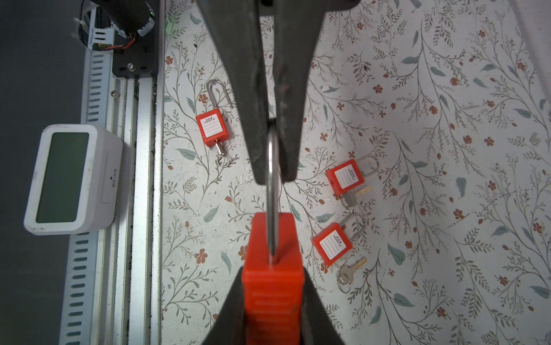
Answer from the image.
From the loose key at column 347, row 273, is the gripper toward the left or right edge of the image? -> Left.
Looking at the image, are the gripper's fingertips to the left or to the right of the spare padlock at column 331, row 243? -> Left.
